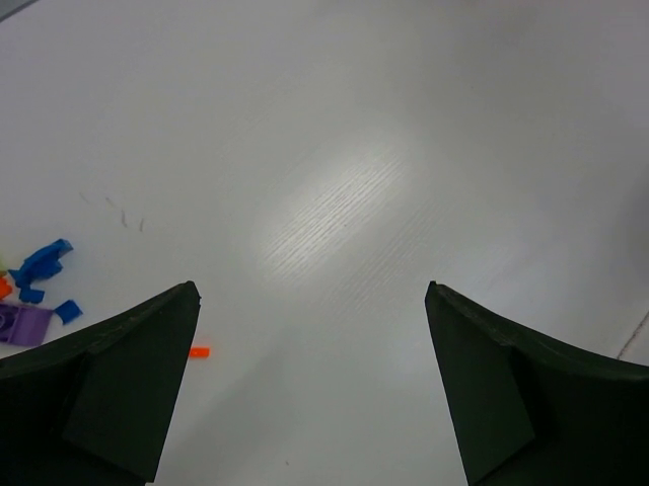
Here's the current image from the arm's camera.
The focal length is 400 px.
[INFO] depth reading for the loose bricks seen at (44, 261): 334 mm
[INFO] depth reading for the spot at (138, 227): 370 mm
[INFO] far object the spot at (485, 69) vs the spot at (434, 448): the spot at (485, 69)
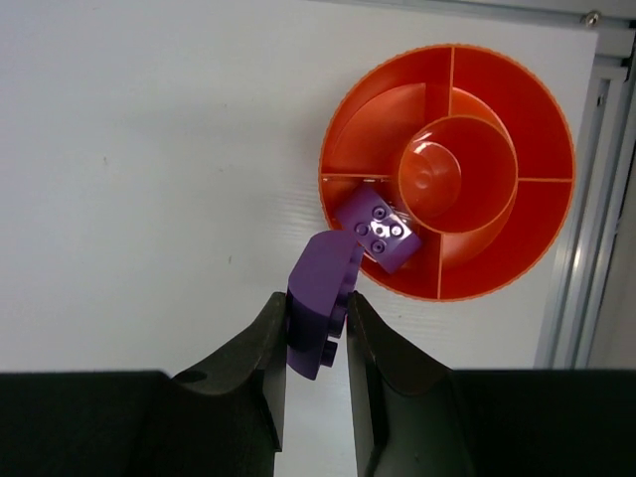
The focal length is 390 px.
[INFO] depth reading for the spot at (438, 36): 303 mm
[INFO] depth reading for the bright orange round plastic bowl seen at (537, 130): 240 mm
[INFO] far object the spot at (190, 178) vs the spot at (401, 289): the spot at (190, 178)
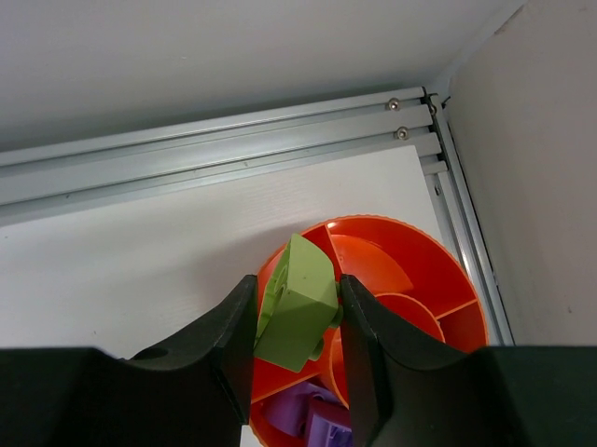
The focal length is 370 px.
[INFO] depth reading for the orange bowl seen at (409, 271): 267 mm
[INFO] depth reading for the green brick seen at (298, 320): 126 mm
[INFO] far object the spot at (29, 182) vs the spot at (296, 283): the spot at (29, 182)
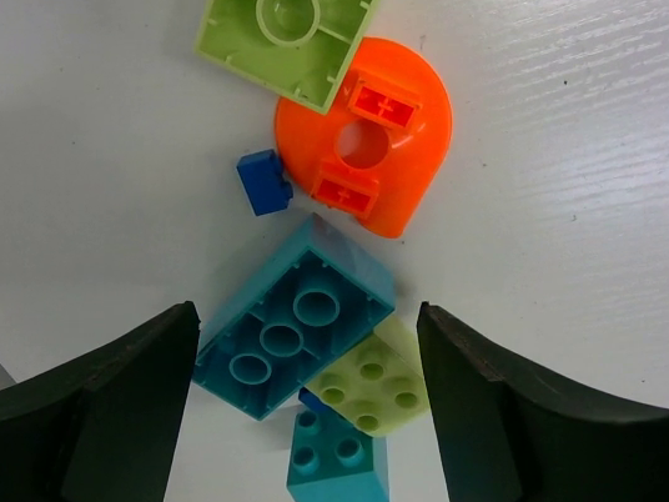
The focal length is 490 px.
[INFO] depth reading for the yellow-green square brick seen at (378, 390): 155 mm
[INFO] depth reading for the small teal brick seen at (336, 458): 166 mm
[INFO] far object the light green brick seen at (292, 16) vs the spot at (377, 403): the spot at (377, 403)
